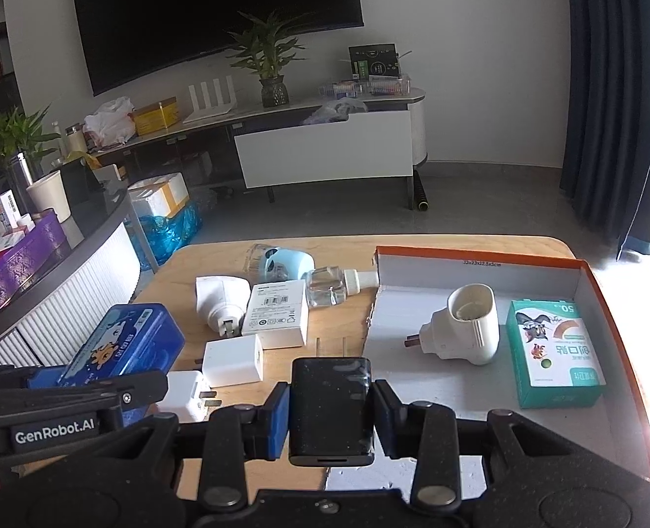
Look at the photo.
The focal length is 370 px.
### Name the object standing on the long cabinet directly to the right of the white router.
A potted plant in a dark vase

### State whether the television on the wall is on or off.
Off

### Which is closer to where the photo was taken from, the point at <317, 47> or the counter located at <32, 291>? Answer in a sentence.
The counter located at <32, 291> is closest.

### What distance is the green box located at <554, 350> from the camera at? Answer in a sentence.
It's about 23.8 cm away.

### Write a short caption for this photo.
A robot gripper holds a black plug-in device over a wooden table with white adapters, small boxes and a shallow tray.

